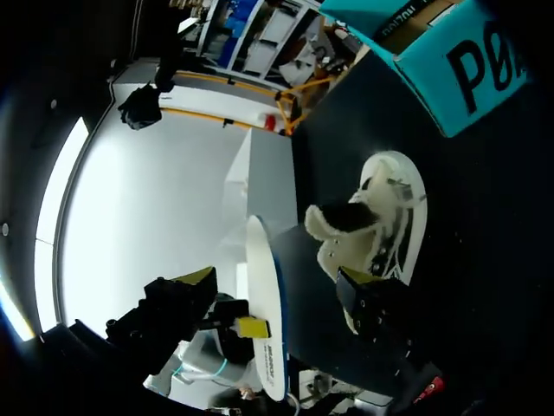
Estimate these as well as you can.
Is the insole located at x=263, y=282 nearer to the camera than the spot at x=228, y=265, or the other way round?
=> the insole located at x=263, y=282
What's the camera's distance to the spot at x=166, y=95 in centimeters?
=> 159.5cm
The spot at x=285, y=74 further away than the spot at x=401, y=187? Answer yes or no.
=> yes
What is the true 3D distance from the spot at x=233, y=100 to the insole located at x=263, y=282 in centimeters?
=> 223.4cm
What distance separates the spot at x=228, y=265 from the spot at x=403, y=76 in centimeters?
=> 168.4cm
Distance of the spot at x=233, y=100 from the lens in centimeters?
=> 188.3cm
